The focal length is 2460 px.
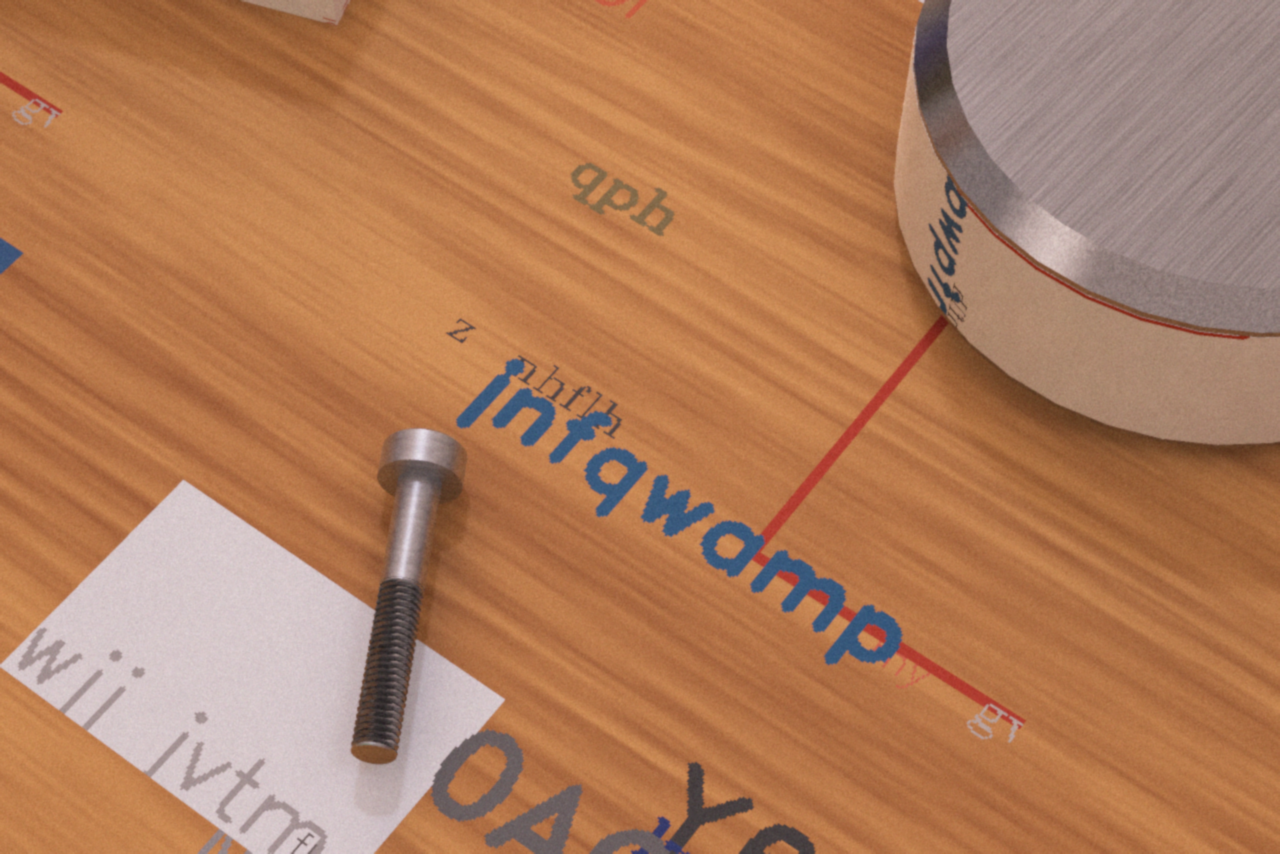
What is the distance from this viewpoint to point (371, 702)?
0.30 meters

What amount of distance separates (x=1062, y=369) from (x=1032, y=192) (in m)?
0.03

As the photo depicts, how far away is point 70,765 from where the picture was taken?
30.9cm

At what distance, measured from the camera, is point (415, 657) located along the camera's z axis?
0.32 meters

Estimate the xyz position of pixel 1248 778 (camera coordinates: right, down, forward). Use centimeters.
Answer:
(7.7, 4.4, 30.9)

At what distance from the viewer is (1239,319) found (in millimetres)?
308

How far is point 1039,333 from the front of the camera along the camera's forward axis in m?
0.33

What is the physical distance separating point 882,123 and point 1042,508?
0.07 m

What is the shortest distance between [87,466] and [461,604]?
0.182 ft

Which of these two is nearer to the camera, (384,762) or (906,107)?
(384,762)

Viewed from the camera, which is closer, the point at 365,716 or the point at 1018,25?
the point at 365,716

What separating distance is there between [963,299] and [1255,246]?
0.136 feet

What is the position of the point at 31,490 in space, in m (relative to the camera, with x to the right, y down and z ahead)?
(-0.082, 0.009, 0.330)

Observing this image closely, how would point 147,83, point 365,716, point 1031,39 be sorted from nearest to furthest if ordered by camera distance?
point 365,716, point 1031,39, point 147,83

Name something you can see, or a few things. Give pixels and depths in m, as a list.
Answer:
- bolt (418,494): 0.321 m

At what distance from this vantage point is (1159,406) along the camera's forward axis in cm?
32.5

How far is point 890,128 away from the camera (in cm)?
36.6

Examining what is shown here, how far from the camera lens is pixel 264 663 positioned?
317 millimetres
